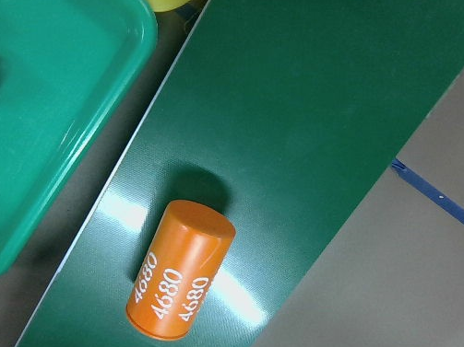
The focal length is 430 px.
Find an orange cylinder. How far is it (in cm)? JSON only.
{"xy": [194, 237], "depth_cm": 23.8}
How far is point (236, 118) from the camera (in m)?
0.262
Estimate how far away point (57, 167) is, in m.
0.307
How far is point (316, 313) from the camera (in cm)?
40.6
